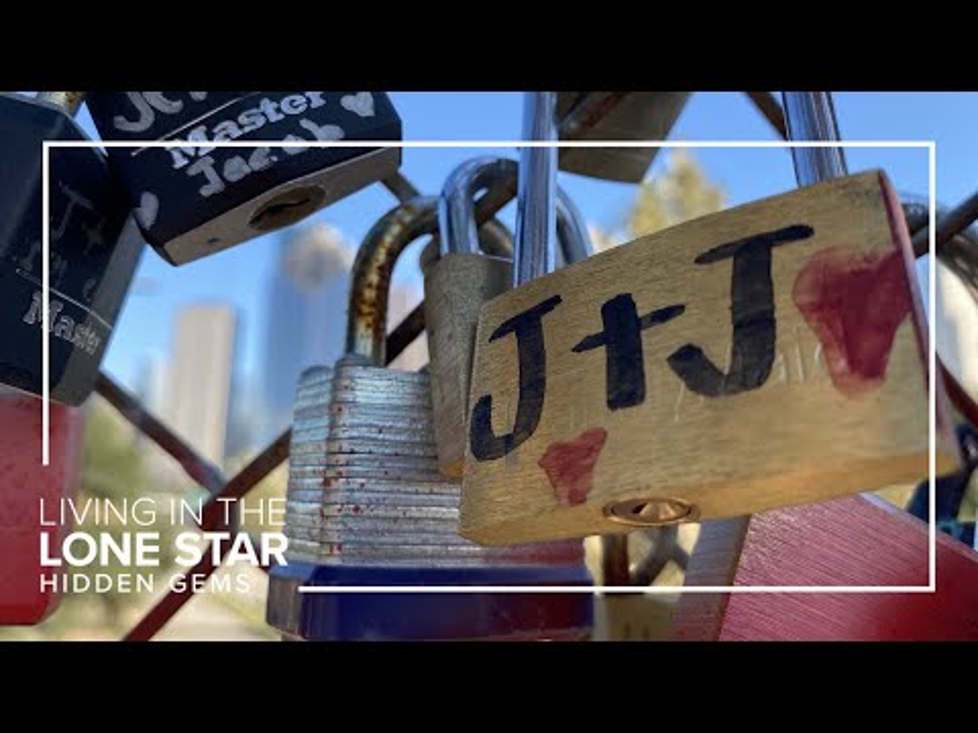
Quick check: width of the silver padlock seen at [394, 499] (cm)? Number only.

4

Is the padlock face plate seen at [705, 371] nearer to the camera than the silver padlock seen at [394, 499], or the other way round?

padlock face plate

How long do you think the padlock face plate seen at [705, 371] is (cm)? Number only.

5

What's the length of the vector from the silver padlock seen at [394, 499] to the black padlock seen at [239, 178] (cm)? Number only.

5

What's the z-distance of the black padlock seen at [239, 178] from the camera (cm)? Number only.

18

